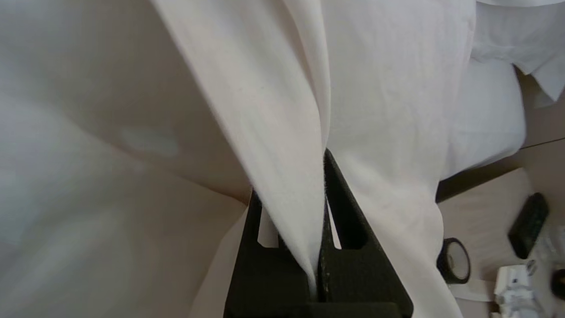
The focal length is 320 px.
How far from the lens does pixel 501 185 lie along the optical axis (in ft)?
1.77

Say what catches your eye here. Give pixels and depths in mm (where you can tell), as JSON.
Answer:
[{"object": "black case", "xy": [528, 225], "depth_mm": 526}, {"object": "duvet", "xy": [272, 83]}]

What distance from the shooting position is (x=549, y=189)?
59.5 cm

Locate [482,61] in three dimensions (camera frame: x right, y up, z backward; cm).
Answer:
(25.7, 12.5, -42.5)

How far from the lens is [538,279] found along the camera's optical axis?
0.49 m

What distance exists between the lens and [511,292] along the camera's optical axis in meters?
0.44

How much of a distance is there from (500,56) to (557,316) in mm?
397

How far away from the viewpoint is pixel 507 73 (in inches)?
18.46

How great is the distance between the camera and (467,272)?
0.42 meters

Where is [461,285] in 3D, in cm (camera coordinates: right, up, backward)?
(22.7, -16.1, -41.6)

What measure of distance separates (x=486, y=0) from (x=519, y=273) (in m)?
0.38

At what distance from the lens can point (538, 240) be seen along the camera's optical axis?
1.771ft

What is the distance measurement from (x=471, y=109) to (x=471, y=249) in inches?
7.46

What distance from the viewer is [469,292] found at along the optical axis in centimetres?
42.1

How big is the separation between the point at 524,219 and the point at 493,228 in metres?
0.08
